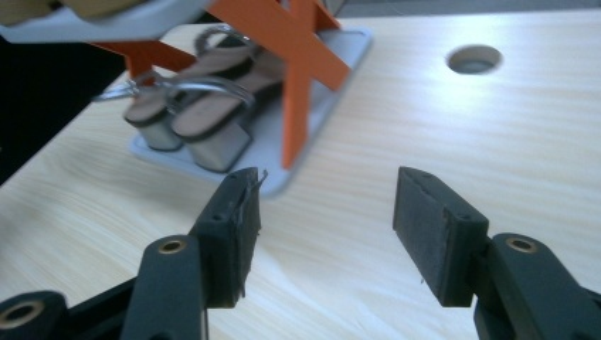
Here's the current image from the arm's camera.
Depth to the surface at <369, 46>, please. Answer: 37.0 centimetres.
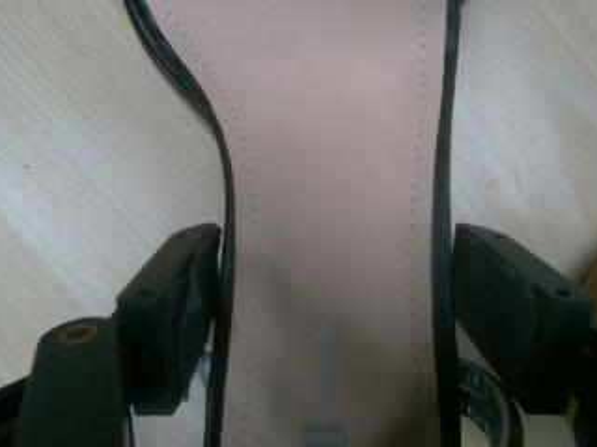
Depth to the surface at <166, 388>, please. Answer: 7.0 centimetres.
